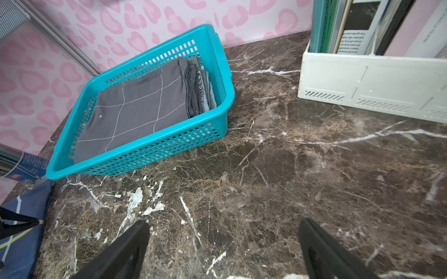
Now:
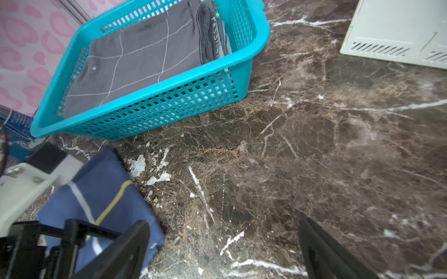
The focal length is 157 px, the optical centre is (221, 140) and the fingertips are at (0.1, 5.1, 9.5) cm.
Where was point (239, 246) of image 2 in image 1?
[222, 264]
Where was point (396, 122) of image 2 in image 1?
[339, 153]
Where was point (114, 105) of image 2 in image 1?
[119, 151]
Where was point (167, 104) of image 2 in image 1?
[161, 145]
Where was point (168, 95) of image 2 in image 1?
[162, 140]
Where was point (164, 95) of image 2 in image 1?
[159, 140]
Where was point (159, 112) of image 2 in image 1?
[154, 151]
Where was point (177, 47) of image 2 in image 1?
[169, 98]
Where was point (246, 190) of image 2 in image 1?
[227, 214]
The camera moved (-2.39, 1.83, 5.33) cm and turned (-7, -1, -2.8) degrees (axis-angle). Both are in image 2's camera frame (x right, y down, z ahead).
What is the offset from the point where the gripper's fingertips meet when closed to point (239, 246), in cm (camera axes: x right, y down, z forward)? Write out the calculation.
Same point in image 1: (222, 264)
Lens distortion: small
With the camera's turn undone = (222, 264) rotated by (7, 1, 2.8) degrees = (219, 235)
Shift in x = 219 - 239 = -20 px
Pixels from centre = 219 - 221 = -2 px
Depth = (focal length * move right - pixels from centre * move ahead) / shift = (157 * (-2.39) - (-2) * 5.33) / (-20) = (-375.23 - (-10.66)) / (-20) = -364.57 / (-20) = 18.2 cm
Right of the camera ~ 2.1 cm
Down from the camera ~ 11.5 cm
From the fingertips = (right, down, depth) - fingertips = (2.1, 11.5, 18.2) - (0.1, 5.1, 9.5) = (2.0, 6.4, 8.7) cm
Between the fingers? no
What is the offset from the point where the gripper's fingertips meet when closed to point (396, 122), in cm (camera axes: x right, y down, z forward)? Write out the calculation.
Same point in image 1: (339, 153)
Lens distortion: small
With the camera's turn undone = (339, 153) rotated by (7, 1, 2.8) degrees = (342, 140)
Shift in x = 342 - 396 = -54 px
Pixels from centre = 342 - 221 = 121 px
Depth = (focal length * move right - pixels from centre * move ahead) / shift = (157 * (-2.39) - 121 * 5.33) / (-54) = (-375.23 - 644.93) / (-54) = -1020.16 / (-54) = 18.9 cm
Right of the camera ~ 21.2 cm
Down from the camera ~ -2.0 cm
From the fingertips = (right, down, depth) - fingertips = (21.2, -2.0, 18.9) - (0.1, 5.1, 9.5) = (21.1, -7.1, 9.4) cm
Between the fingers? no
